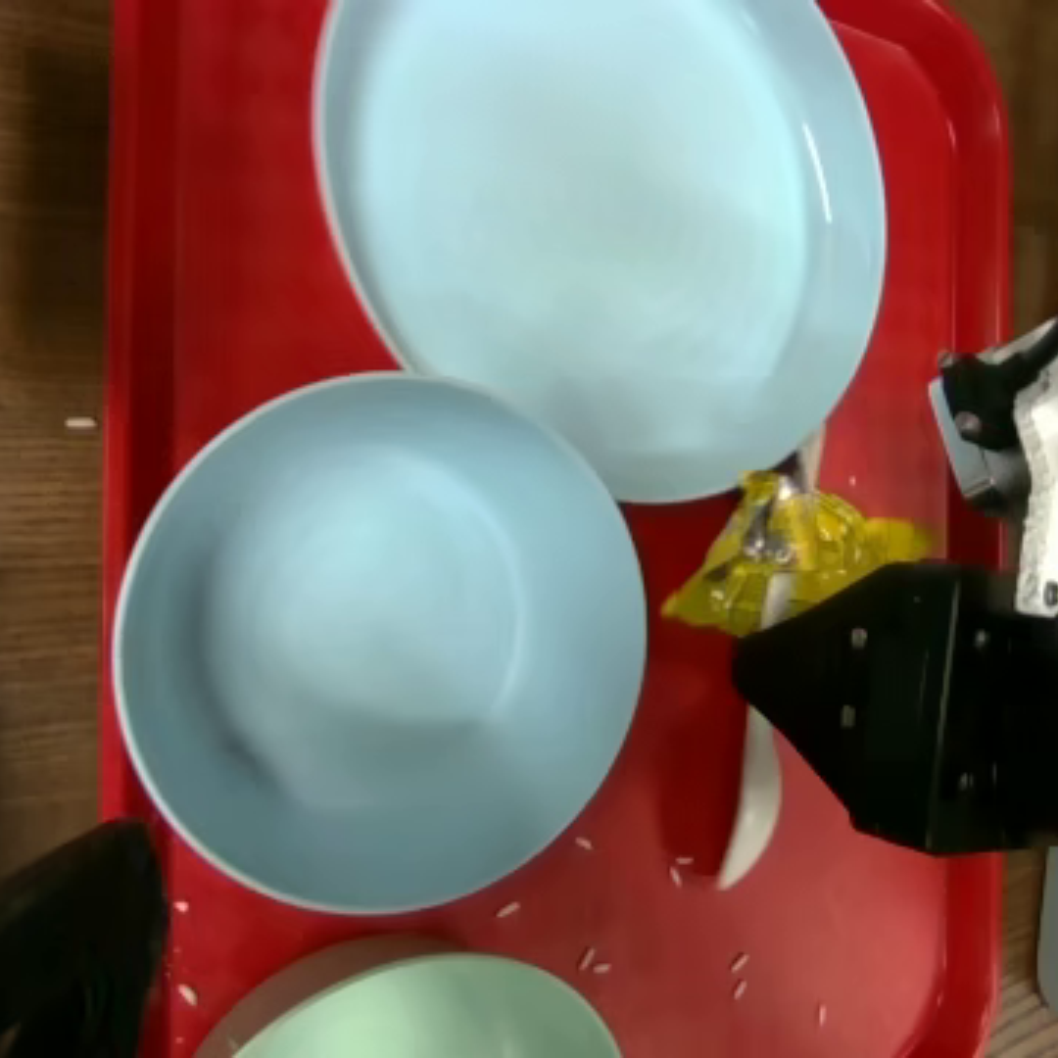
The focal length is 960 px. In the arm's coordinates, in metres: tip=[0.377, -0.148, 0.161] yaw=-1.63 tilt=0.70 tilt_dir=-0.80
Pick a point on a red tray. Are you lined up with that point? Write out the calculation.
Red tray: at (148, 295)
Going straight down, the gripper lands at: (296, 679)
Error right in the picture ~ -0.038 m
Error up in the picture ~ 0.093 m
Picture right, in the arm's axes = (cos(yaw), sin(yaw)) = (cos(-1.63), sin(-1.63)) = (-0.059, -0.998)
Picture up, in the arm's axes = (-sin(yaw), cos(yaw)) = (0.998, -0.059)
Move = error right * picture right + error up * picture up = -0.038 * (-0.059, -0.998) + 0.093 * (0.998, -0.059) = (0.095, 0.032) m
Target = tip + move = (0.377, -0.148) + (0.095, 0.032) = (0.472, -0.116) m
Distance to move = sqrt(0.095**2 + 0.032**2) = 0.100 m
Lined up (within 0.02 m)? 0.100 >= 0.02, so no
